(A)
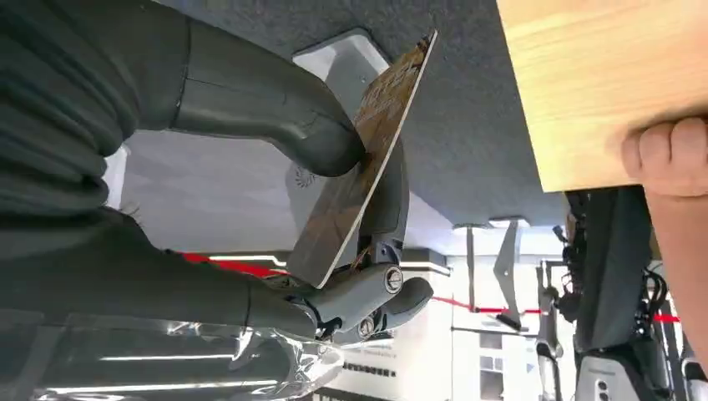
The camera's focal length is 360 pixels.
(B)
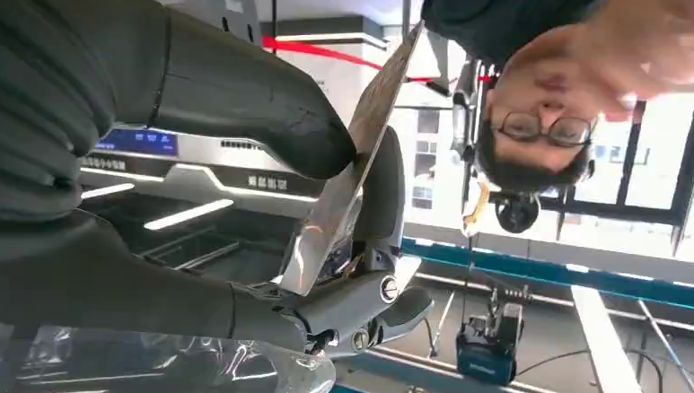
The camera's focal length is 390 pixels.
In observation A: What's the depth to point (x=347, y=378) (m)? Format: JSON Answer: {"value_m": 5.11}
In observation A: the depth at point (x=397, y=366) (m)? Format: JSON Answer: {"value_m": 4.86}
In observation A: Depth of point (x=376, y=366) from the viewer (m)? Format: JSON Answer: {"value_m": 4.98}
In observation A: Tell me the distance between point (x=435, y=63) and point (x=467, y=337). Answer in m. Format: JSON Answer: {"value_m": 4.94}
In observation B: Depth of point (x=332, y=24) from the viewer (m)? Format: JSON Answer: {"value_m": 4.89}
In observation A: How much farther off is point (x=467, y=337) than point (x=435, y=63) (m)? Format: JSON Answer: {"value_m": 4.00}
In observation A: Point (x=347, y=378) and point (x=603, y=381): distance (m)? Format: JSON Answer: {"value_m": 4.23}
